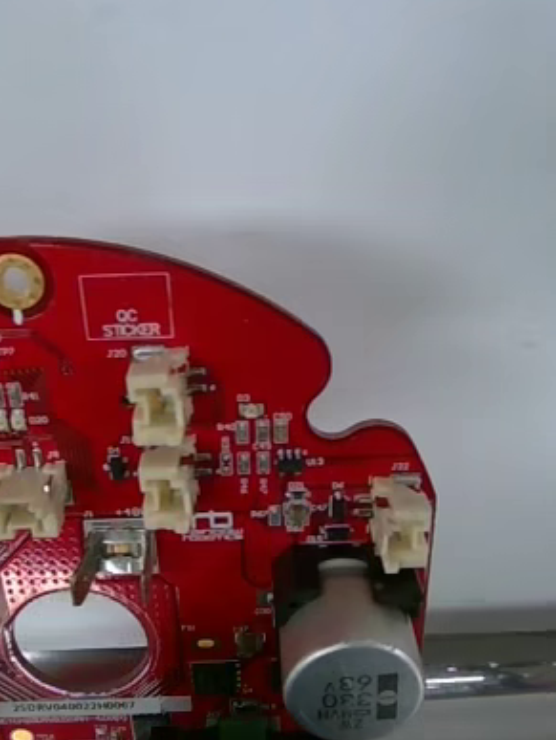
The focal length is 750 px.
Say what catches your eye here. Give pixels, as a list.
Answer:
- round red circuit board (100, 513)

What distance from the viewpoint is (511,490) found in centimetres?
15.2

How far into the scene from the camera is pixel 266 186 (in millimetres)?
121

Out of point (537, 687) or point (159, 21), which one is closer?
point (159, 21)

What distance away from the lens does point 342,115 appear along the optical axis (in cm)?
11.7

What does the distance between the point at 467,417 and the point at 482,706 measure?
2.72 inches

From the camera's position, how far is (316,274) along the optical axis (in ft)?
0.419

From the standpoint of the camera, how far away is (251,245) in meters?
0.125

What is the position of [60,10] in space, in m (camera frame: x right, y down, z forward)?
(-0.031, -0.051, 0.107)

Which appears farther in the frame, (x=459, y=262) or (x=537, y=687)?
(x=537, y=687)

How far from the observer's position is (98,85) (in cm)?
11.1

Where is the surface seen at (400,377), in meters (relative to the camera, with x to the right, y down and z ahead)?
(0.022, 0.002, 0.138)

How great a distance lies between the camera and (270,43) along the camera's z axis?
0.111 meters

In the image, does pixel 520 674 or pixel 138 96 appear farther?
pixel 520 674

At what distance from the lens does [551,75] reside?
0.117m

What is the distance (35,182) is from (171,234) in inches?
0.88

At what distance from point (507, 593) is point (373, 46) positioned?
0.381ft

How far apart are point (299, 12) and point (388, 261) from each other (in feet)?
0.134
